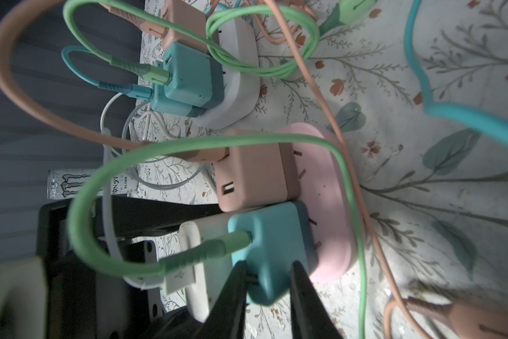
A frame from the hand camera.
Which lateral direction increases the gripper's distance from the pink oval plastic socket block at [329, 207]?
left

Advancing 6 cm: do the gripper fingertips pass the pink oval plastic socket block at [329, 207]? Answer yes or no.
yes

